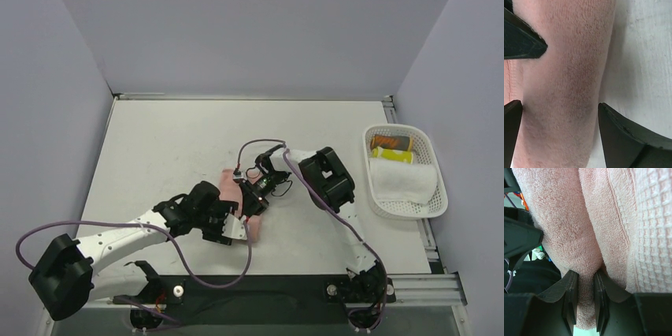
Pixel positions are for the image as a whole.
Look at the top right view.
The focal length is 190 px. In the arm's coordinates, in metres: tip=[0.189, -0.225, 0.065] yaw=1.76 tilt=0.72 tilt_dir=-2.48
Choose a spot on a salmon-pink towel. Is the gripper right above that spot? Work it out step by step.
Salmon-pink towel: pixel (566, 63)
Spot straight below the gripper: (559, 106)
Error right in the image ~ 0.005 m
Error up in the image ~ 0.034 m
Image right, in the arm's axes = (cos(yaw), sin(yaw)) = (cos(1.76), sin(1.76)) = (-0.188, 0.982)
Image up, in the arm's axes = (-sin(yaw), cos(yaw)) = (-0.982, -0.188)
Move = error right * image right + error up * image up = 0.005 * (-0.188, 0.982) + 0.034 * (-0.982, -0.188) = (-0.034, -0.001) m
Goal = tip + move = (0.189, -0.225) + (-0.034, -0.001) = (0.155, -0.226) m
Length of the move = sqrt((-0.034)**2 + (-0.001)**2) = 0.034 m
Lined up (within 0.02 m)? 0.034 >= 0.02, so no
